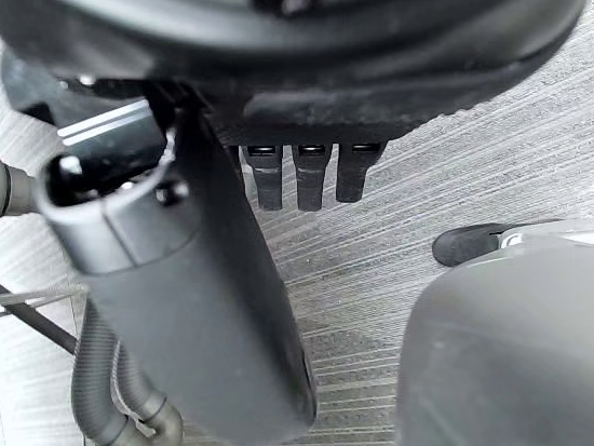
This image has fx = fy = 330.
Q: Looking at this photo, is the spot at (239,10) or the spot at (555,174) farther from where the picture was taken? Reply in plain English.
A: The more distant is the spot at (555,174).
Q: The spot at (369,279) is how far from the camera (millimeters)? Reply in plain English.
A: Depth: 615 mm.
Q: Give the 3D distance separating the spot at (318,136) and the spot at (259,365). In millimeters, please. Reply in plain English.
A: They're about 66 mm apart.
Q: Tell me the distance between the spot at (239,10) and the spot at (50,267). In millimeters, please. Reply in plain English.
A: 1351 mm or so.
